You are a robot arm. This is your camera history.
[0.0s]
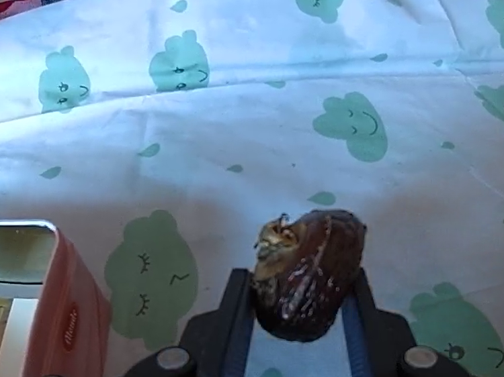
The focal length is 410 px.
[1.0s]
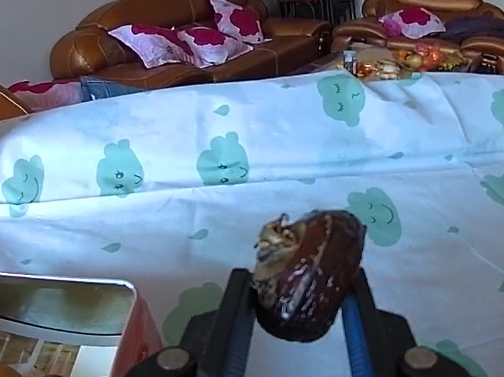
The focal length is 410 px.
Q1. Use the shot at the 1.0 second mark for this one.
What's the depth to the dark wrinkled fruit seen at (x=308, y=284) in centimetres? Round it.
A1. 10

